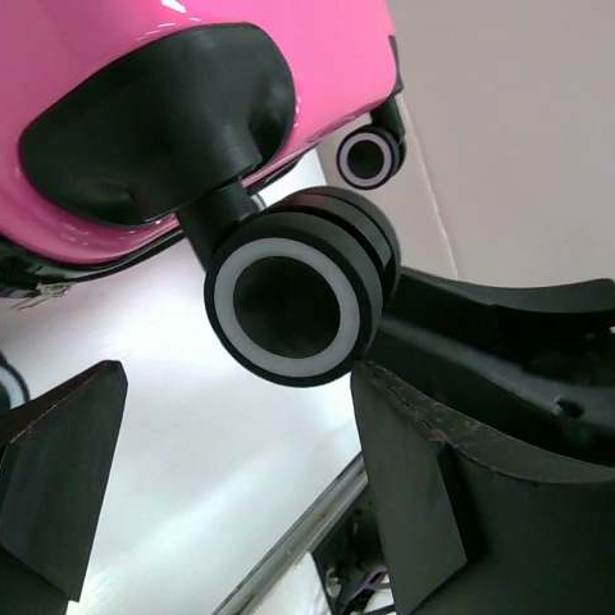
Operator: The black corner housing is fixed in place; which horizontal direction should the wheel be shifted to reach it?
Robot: left
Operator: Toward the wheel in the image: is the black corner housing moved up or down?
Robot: down
